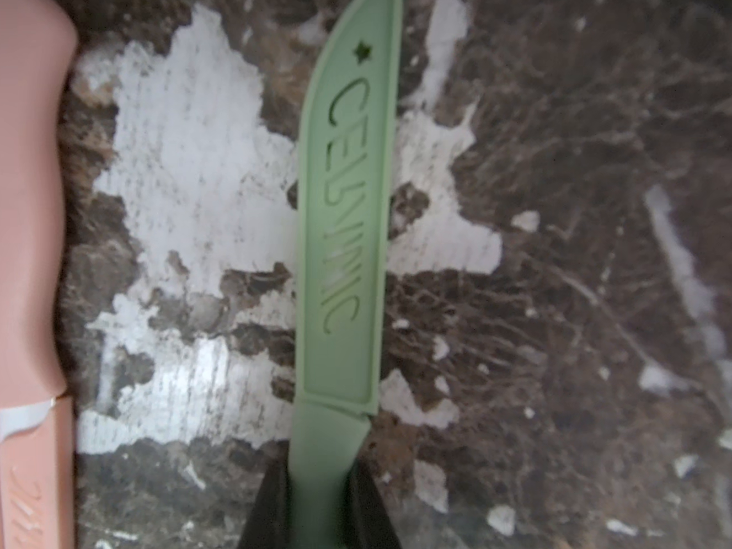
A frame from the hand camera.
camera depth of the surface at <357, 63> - 77 mm.
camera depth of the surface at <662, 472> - 104 mm.
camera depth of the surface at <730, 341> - 99 mm.
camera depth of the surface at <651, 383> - 100 mm.
